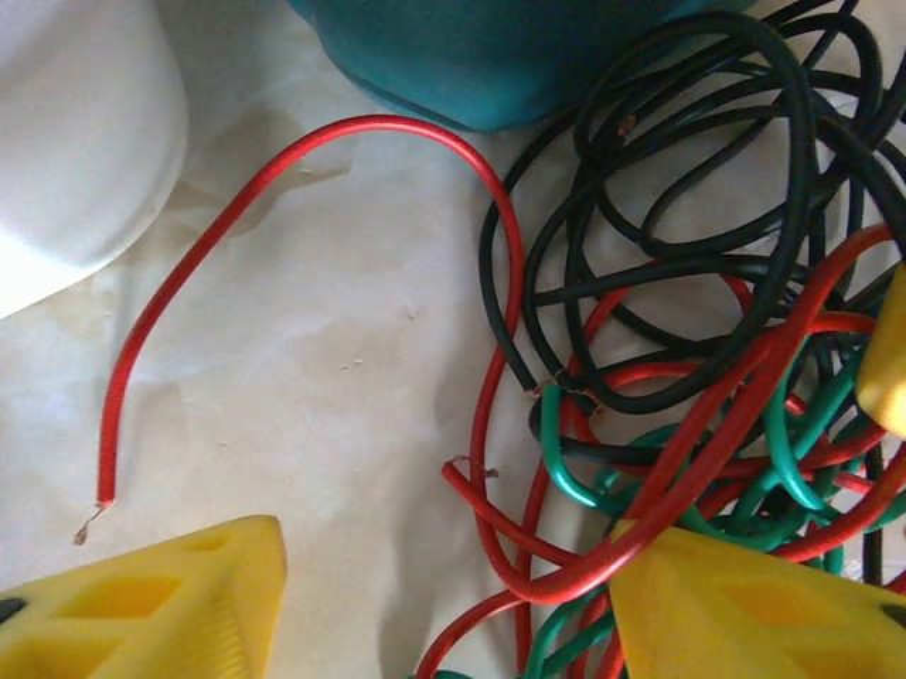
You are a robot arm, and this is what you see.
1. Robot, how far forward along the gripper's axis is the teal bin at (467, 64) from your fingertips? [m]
0.055 m.
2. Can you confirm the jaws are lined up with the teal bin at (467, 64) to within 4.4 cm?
No.
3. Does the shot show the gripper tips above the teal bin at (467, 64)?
No.
